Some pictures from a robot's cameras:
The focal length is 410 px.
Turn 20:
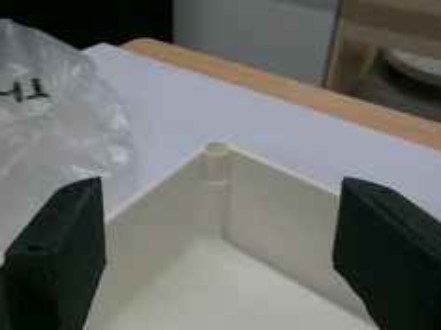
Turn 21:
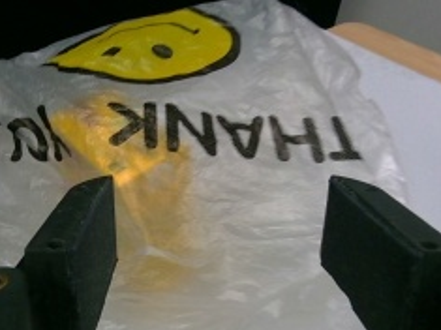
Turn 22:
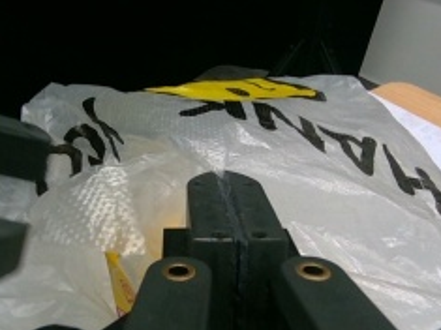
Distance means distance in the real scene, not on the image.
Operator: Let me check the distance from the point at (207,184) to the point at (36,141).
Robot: 8.0 cm
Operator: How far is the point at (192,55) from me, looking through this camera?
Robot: 108.0 cm
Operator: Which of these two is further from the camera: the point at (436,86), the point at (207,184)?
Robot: the point at (436,86)
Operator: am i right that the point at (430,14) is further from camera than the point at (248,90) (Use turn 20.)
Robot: yes
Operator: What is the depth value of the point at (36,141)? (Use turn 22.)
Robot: 15.4 cm
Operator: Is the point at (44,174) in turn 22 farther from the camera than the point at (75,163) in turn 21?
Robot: no
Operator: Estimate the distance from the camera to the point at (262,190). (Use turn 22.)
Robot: 10.7 cm
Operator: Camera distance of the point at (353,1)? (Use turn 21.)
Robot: 156.8 cm
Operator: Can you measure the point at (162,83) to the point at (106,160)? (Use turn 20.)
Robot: 19.6 cm
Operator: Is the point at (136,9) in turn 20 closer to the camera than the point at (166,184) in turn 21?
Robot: no
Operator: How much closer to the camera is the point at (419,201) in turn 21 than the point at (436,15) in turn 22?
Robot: 106.0 cm
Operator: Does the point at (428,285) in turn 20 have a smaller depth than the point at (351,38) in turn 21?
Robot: yes
